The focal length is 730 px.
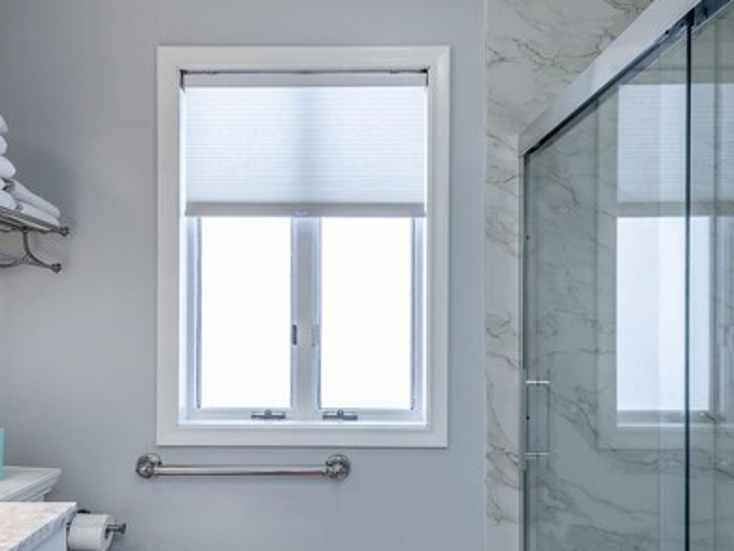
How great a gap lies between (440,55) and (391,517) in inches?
52.2

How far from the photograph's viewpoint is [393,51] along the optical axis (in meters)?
2.11

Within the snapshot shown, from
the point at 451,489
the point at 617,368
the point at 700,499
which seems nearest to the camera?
the point at 700,499

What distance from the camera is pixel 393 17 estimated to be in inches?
83.9

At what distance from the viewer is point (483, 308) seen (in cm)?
212

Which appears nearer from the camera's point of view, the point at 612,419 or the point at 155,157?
the point at 612,419

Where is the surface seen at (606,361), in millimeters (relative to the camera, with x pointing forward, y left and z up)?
(1570, -506, -183)

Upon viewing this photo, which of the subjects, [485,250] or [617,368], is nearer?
[617,368]

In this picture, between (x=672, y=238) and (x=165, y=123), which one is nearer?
(x=672, y=238)

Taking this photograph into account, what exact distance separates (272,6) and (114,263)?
866 mm

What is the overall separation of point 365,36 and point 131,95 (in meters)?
0.69

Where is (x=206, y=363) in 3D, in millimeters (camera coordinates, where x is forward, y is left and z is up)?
(2186, 484, -265)

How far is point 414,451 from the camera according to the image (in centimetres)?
209

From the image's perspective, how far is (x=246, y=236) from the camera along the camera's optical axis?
2.18 metres

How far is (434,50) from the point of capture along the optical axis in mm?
2116

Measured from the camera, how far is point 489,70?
2.14 metres

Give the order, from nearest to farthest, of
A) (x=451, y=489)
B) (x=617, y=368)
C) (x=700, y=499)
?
(x=700, y=499) < (x=617, y=368) < (x=451, y=489)

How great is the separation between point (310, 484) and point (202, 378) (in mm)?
452

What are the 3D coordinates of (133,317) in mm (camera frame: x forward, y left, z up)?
(2089, 676, -123)

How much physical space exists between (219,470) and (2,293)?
0.81 metres

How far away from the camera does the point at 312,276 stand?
2178mm

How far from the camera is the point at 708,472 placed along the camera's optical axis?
3.92 ft

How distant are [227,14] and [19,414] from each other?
1303 mm
